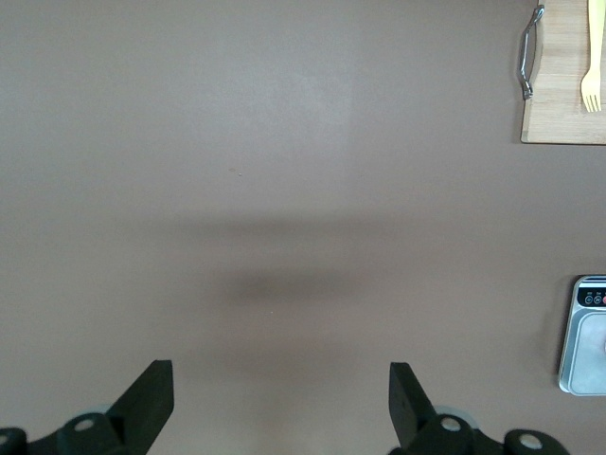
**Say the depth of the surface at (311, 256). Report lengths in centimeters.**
54.8

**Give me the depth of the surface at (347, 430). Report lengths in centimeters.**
61.7

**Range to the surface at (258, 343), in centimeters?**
57.4

